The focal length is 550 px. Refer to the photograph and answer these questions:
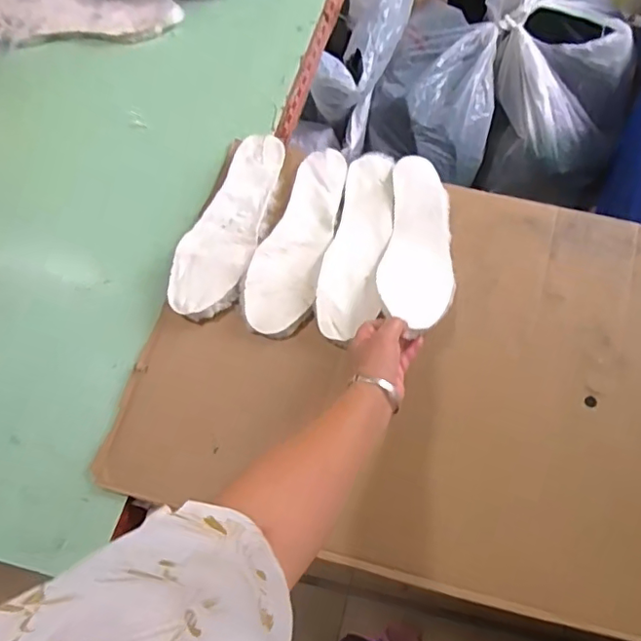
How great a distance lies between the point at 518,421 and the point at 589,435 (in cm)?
8.4

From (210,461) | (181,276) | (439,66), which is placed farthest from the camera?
(439,66)

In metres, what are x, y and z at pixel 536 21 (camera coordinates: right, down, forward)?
(0.523, -0.703, 1.313)

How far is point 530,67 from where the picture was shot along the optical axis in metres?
1.31

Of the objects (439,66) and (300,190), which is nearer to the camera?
(300,190)

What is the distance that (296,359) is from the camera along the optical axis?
2.217 ft

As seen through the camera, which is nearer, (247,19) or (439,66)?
(247,19)

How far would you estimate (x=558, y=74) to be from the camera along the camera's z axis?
1.32 metres

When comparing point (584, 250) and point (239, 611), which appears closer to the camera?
point (239, 611)

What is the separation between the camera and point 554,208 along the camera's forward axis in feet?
2.35

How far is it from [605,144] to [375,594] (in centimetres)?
127.6

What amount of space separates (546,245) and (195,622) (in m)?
0.63

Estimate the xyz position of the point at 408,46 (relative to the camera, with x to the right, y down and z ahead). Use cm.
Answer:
(22.7, -65.6, 137.7)

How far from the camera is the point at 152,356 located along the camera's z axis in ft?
2.32

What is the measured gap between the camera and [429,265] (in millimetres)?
681

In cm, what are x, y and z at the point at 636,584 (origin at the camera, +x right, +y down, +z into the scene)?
(34.1, 28.5, 52.8)

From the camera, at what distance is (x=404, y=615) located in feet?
3.83

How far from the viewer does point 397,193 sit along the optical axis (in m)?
0.73

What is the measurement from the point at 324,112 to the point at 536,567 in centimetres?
117.4

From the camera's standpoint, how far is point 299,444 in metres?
0.47

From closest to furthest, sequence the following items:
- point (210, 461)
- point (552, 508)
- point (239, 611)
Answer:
point (239, 611) → point (552, 508) → point (210, 461)

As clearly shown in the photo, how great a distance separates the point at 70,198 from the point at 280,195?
28.6cm

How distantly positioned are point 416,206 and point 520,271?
0.16m
